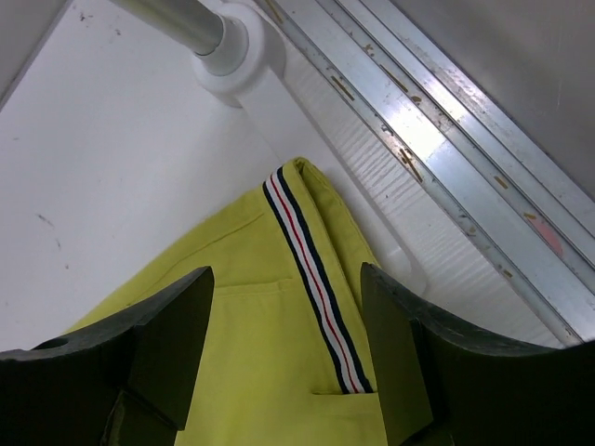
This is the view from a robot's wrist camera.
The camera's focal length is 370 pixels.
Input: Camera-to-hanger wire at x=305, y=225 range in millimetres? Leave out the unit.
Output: Not in this picture
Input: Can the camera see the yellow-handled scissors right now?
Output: No
